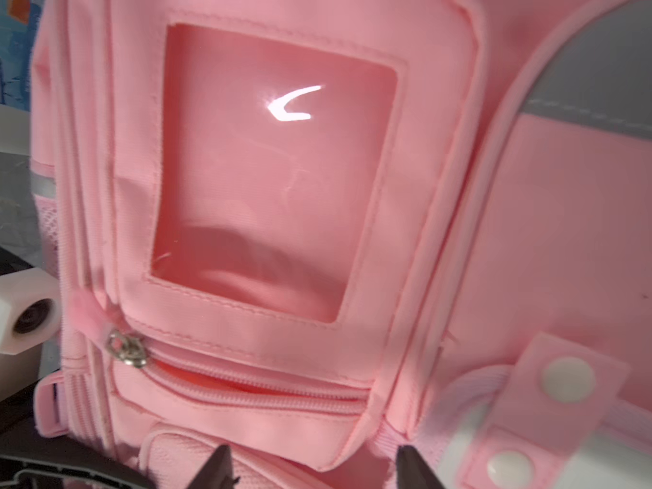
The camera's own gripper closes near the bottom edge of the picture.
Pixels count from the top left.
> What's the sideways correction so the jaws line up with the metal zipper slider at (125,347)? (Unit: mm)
left: 75 mm
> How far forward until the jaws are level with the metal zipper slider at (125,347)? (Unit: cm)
4.3 cm
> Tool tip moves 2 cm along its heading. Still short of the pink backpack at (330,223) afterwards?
yes
